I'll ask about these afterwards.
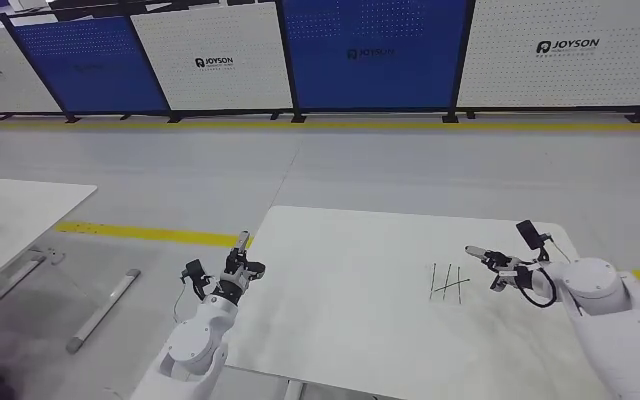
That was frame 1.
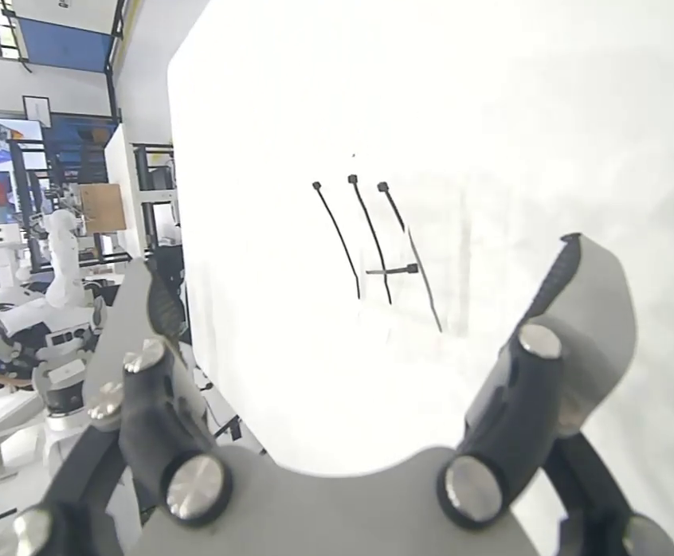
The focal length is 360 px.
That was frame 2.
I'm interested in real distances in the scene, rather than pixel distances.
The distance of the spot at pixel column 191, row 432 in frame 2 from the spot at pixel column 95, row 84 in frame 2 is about 5512mm.
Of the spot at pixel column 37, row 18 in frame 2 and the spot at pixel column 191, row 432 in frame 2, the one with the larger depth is the spot at pixel column 37, row 18 in frame 2.
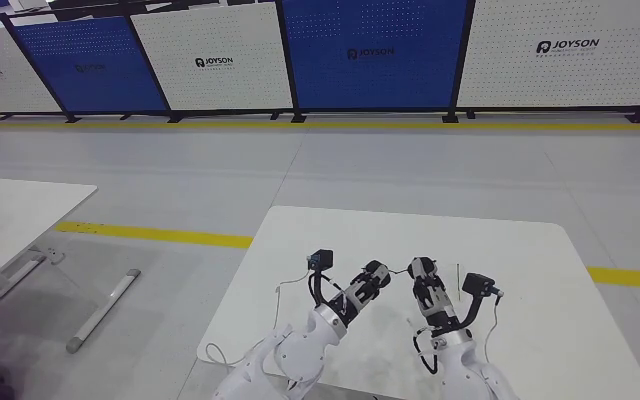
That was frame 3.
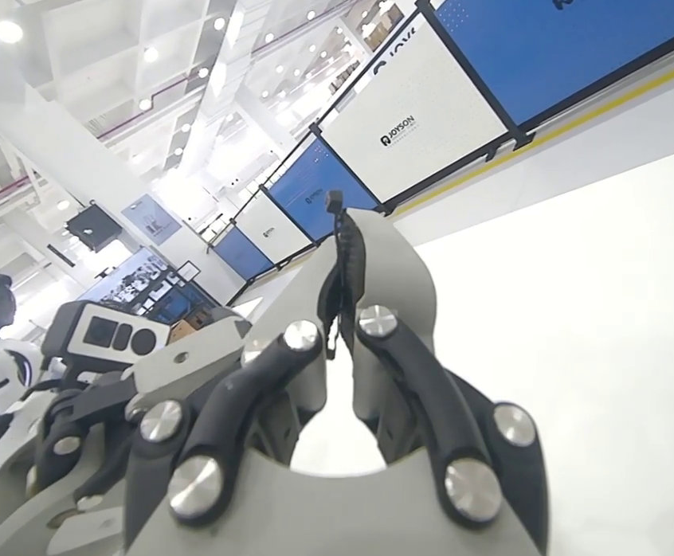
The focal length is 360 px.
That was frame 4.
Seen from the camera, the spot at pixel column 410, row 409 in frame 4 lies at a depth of 75mm.
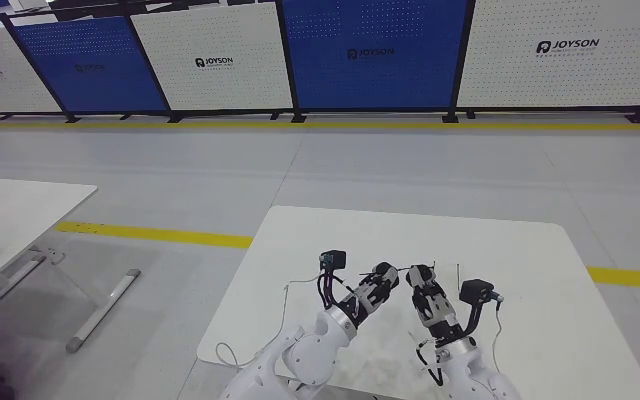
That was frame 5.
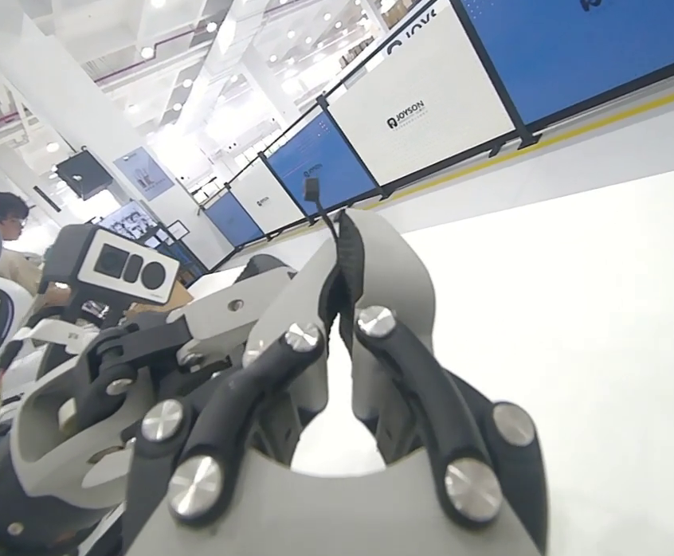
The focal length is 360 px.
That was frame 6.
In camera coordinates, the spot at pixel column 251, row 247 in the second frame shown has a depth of 461mm.
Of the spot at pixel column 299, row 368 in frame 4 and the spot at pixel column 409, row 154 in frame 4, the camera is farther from the spot at pixel column 409, row 154 in frame 4.
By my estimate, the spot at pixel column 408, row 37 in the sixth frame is 2088mm from the camera.
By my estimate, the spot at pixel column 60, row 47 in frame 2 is 3631mm from the camera.
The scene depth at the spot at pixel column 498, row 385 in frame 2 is 75mm.
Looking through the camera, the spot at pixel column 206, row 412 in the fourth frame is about 73mm away.
